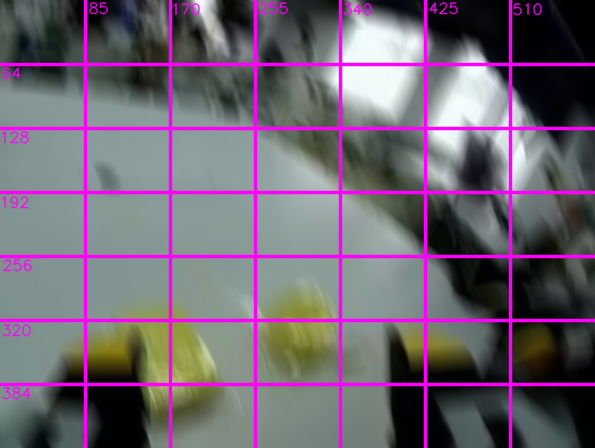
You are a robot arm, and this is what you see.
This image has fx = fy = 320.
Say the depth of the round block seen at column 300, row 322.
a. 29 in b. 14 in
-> b. 14 in
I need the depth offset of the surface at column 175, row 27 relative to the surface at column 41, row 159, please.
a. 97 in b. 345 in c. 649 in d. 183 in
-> a. 97 in
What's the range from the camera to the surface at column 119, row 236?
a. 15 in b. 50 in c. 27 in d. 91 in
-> a. 15 in
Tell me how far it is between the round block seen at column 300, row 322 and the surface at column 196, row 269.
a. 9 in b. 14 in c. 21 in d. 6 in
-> d. 6 in
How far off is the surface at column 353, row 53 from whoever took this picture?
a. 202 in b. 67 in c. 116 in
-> a. 202 in
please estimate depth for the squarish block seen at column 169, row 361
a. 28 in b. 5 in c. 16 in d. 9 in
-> d. 9 in
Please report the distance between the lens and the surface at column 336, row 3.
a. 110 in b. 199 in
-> b. 199 in
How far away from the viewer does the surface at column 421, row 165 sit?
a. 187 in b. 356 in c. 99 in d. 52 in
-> c. 99 in
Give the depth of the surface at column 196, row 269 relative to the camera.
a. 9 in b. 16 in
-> b. 16 in
